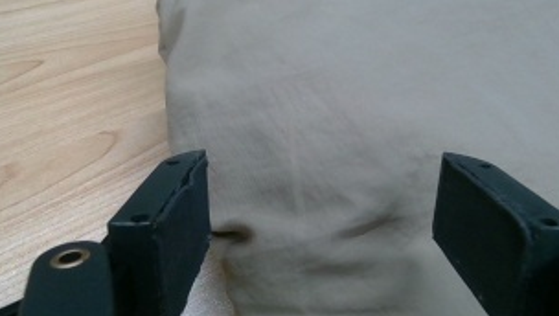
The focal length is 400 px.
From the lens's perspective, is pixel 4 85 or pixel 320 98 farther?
pixel 4 85

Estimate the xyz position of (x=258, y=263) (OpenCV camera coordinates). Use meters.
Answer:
(-0.006, 0.029, 0.108)

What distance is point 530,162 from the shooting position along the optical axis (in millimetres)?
129

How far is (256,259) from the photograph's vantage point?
0.11 meters

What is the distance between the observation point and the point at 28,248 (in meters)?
0.15

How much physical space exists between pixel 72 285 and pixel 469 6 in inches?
6.93

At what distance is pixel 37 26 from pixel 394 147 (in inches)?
8.16

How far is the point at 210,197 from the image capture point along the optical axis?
117 mm

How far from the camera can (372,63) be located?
13.7 cm

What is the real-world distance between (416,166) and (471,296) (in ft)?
0.12

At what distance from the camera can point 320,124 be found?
120 millimetres

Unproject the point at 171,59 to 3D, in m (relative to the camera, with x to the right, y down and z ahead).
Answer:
(-0.035, -0.032, 0.131)

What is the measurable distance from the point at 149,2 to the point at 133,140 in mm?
106

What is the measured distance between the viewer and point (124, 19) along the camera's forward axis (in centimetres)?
23.0

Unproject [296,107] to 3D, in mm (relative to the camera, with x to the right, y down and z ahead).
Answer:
(5, -16, 123)

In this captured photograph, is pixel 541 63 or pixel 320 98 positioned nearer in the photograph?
pixel 320 98

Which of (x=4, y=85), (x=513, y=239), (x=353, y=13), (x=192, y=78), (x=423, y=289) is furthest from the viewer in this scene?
(x=4, y=85)

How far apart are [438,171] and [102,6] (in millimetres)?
213

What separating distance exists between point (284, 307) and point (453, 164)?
0.185 ft

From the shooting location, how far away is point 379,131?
12.1 cm

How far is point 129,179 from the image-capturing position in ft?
0.55

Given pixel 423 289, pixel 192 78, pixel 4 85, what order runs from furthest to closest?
pixel 4 85
pixel 192 78
pixel 423 289

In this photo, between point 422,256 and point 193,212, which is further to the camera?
point 422,256
